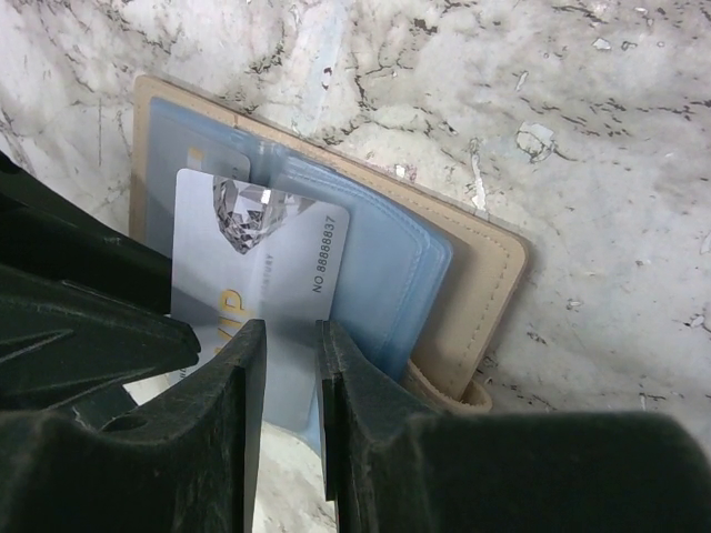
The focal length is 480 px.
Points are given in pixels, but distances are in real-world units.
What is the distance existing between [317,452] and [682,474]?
0.500 feet

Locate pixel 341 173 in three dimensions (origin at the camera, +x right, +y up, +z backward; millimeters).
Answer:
(-4, 27, -140)

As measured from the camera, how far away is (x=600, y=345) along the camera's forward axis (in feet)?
0.368

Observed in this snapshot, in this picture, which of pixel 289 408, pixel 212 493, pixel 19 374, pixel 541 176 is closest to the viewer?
pixel 212 493

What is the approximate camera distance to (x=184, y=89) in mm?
175

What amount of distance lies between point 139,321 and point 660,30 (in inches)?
5.51

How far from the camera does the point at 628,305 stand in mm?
107

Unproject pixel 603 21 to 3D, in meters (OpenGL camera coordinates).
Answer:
(0.048, 0.048, -0.098)

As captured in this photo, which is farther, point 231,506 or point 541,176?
point 541,176

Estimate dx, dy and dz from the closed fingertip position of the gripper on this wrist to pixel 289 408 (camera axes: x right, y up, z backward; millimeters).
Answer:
(-4, -30, -18)

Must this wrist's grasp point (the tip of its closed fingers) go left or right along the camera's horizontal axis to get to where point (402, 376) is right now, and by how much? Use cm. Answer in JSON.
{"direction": "right", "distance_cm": 3.3}

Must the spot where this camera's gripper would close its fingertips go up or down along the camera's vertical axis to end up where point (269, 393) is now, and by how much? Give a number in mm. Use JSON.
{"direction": "down", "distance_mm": 25}

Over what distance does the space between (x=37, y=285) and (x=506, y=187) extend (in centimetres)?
12.5

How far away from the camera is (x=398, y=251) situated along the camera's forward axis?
130 mm

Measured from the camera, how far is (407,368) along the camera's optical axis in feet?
0.446

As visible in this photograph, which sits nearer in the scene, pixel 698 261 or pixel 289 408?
pixel 698 261

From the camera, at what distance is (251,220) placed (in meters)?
0.142

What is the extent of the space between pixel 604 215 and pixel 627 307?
20 millimetres

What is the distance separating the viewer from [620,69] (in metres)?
0.098

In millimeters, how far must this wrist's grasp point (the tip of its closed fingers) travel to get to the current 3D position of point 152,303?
53

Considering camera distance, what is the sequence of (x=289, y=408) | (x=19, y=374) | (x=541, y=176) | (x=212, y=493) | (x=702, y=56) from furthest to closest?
(x=289, y=408) > (x=19, y=374) > (x=541, y=176) > (x=702, y=56) > (x=212, y=493)

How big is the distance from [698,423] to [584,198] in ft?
0.170

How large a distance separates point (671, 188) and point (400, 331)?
6.9 centimetres

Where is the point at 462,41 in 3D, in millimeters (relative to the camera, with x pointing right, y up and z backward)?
(25, 52, -114)

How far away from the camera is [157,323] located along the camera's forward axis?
0.139 m

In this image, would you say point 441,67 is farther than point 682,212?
Yes

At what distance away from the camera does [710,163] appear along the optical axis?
9.4cm
